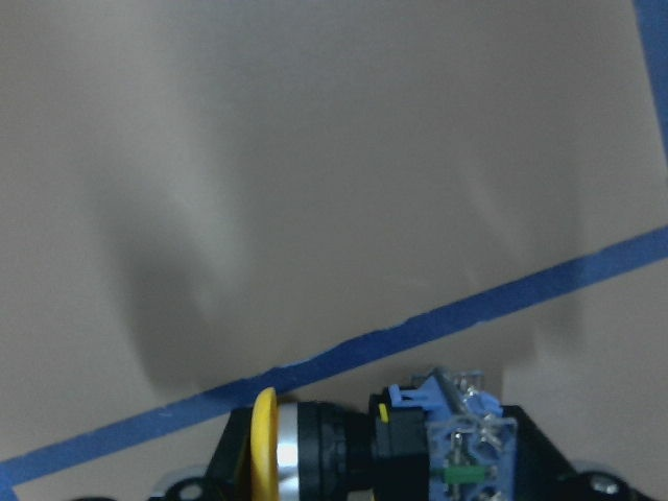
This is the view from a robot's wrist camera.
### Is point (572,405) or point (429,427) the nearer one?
Should be point (429,427).

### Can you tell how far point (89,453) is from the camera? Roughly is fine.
About 164 mm from the camera.

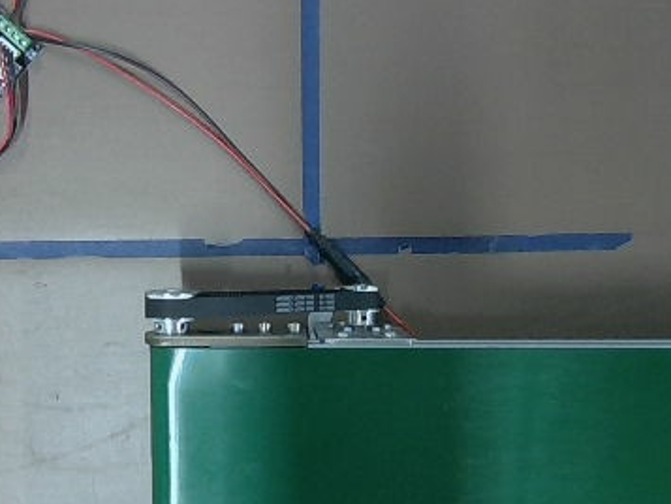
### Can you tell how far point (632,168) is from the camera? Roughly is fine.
About 517 mm from the camera.

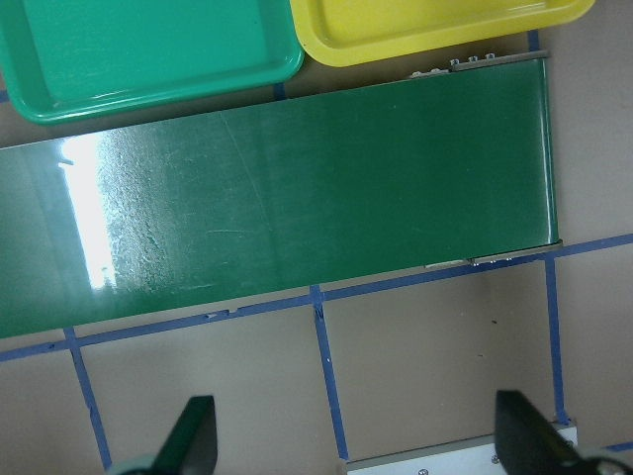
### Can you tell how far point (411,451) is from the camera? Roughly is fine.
About 489 mm from the camera.

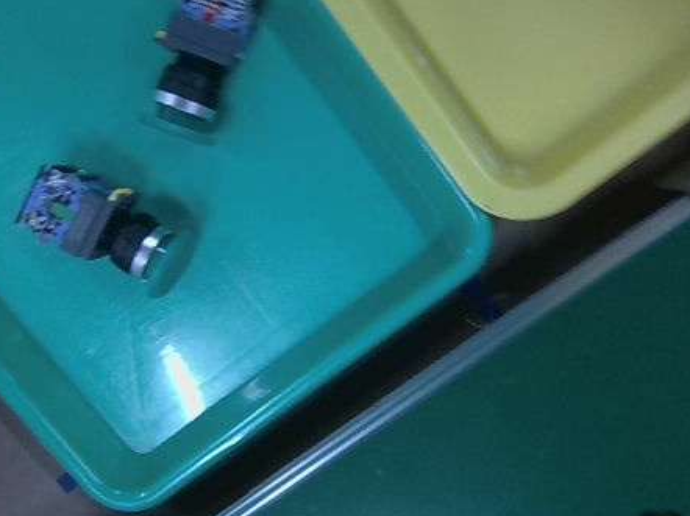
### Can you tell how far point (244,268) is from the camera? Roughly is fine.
About 373 mm from the camera.

